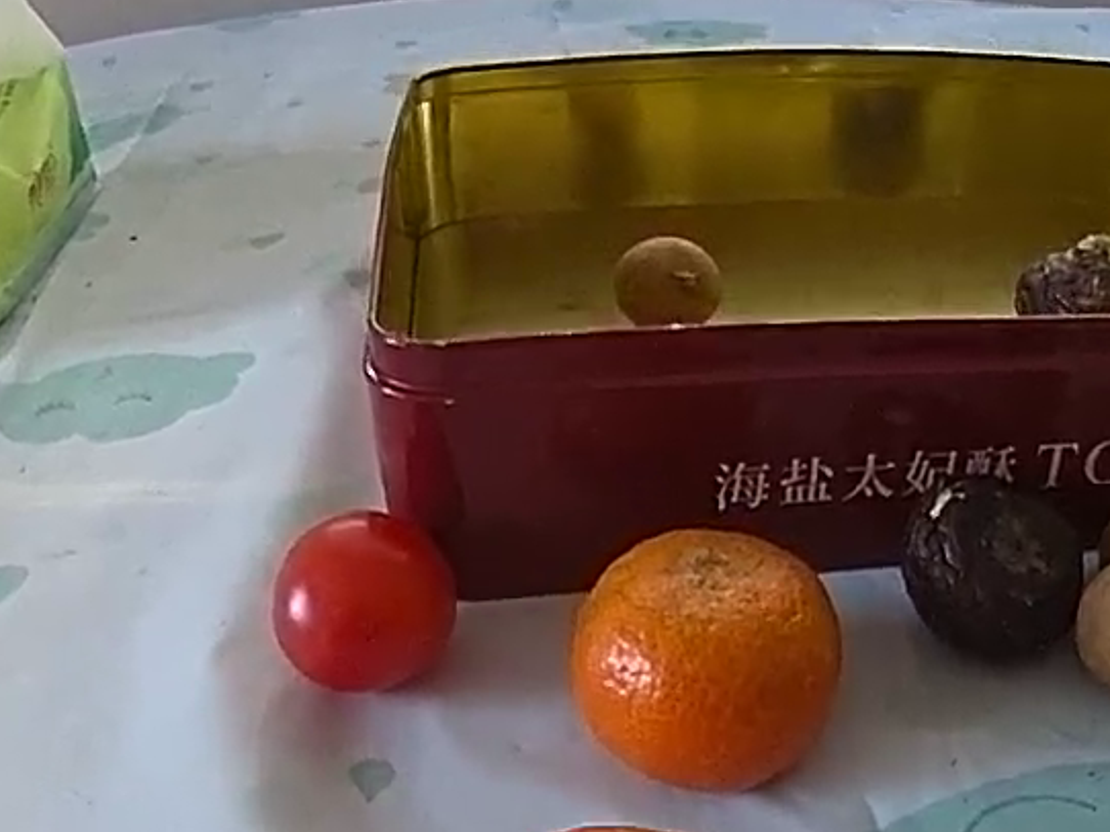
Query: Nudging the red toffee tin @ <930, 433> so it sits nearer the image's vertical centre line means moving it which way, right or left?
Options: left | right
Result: left
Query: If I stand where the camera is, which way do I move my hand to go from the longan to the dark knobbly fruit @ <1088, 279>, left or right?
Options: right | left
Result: right
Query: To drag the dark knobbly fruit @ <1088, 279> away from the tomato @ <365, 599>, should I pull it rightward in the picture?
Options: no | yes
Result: yes
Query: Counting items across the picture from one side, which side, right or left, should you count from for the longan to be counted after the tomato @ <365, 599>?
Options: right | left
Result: left
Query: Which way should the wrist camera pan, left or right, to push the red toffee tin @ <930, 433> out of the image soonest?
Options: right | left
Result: left
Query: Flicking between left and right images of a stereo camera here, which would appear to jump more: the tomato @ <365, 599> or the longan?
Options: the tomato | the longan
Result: the tomato
